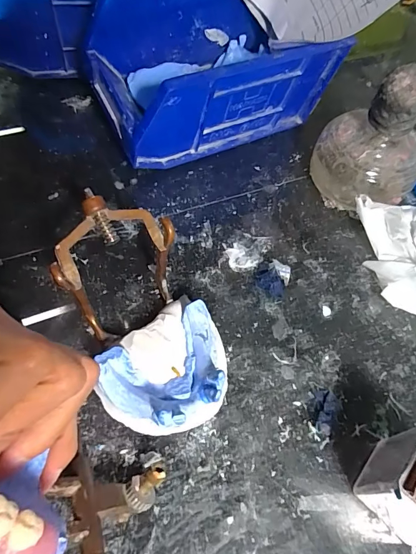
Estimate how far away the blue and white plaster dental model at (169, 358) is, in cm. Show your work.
Edge pixels: (170, 302), (169, 435)
True span ≈ 6.9 cm
Apparent span = √((170 − 169)² + (435 − 302)²) = 133 px
Focal length ≈ 380 px
Distance from the camera = focal length × true span / apparent span = 380 × 6.9 / 133 = 19.7 cm
